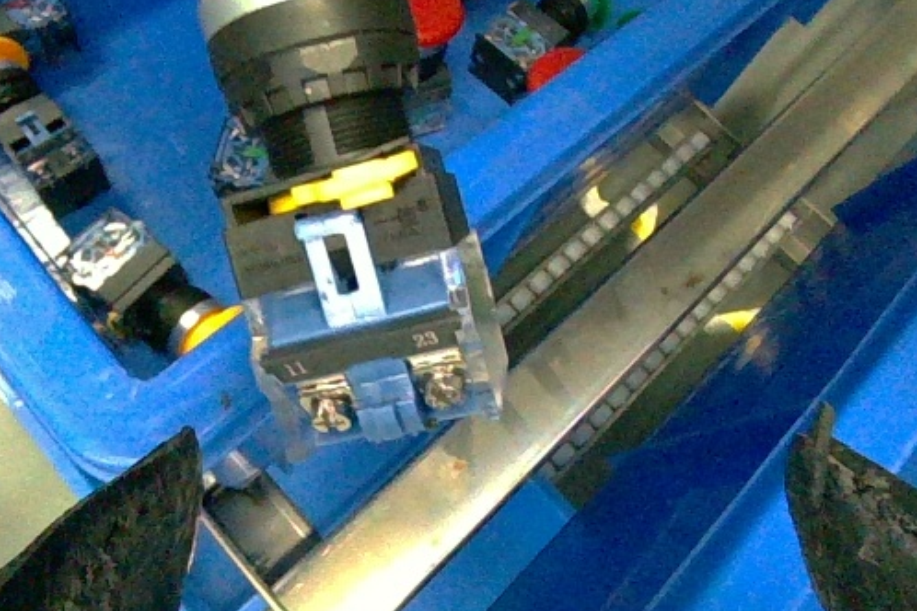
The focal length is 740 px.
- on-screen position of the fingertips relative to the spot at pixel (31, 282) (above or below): below
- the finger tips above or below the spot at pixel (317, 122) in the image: below
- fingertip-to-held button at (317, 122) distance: 2 in
